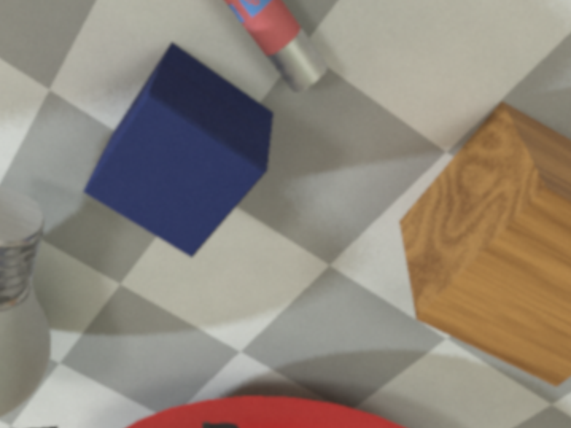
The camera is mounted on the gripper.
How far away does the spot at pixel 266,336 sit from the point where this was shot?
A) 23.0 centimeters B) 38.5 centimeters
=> A)
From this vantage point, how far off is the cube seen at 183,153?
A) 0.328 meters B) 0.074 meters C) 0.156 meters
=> C)
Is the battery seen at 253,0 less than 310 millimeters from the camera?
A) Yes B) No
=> A)
